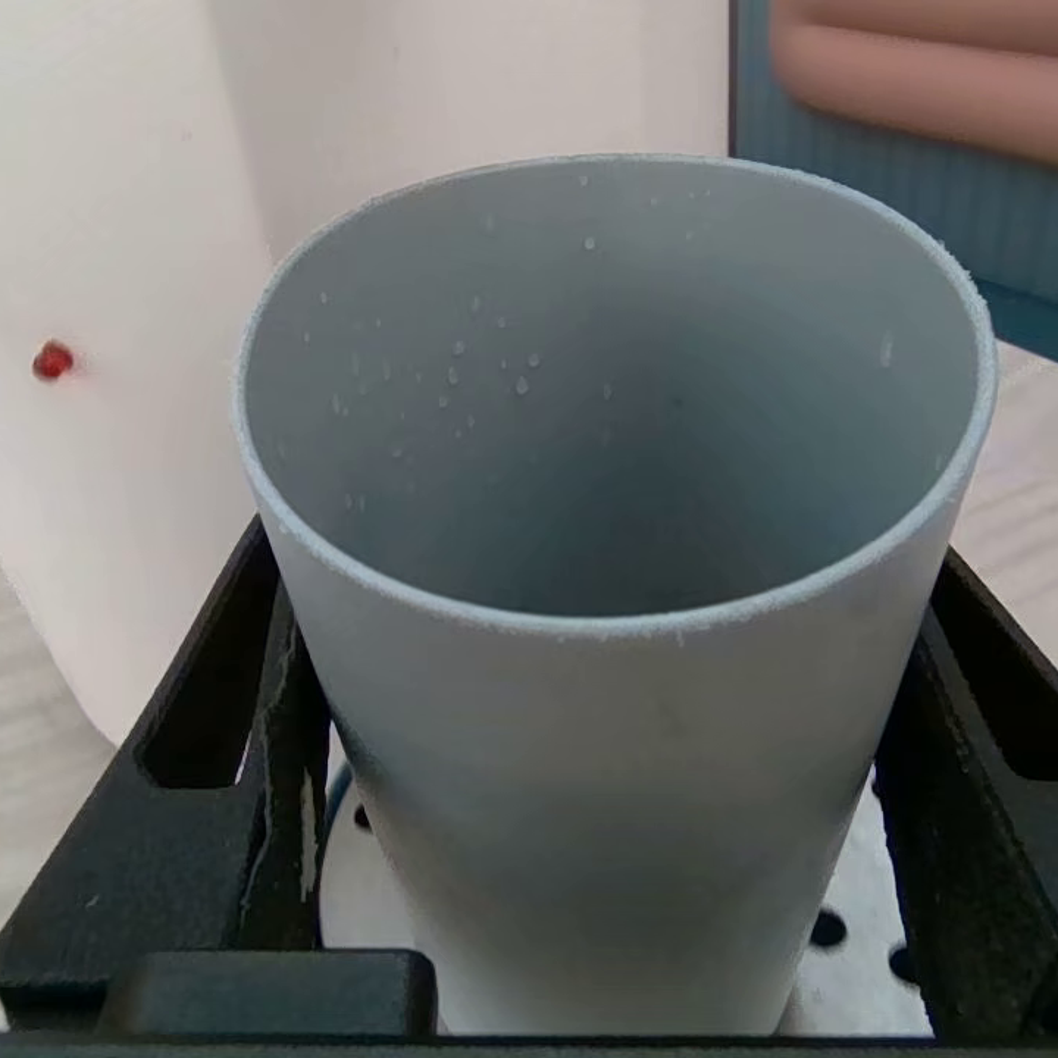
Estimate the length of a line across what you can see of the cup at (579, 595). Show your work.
True size ≈ 5.2 cm
Opposite edges: (285, 595), (929, 595)
Apparent size = 929 - 285 = 644 px
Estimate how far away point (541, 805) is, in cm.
8.0
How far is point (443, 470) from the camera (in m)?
0.128
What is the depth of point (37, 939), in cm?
6.9
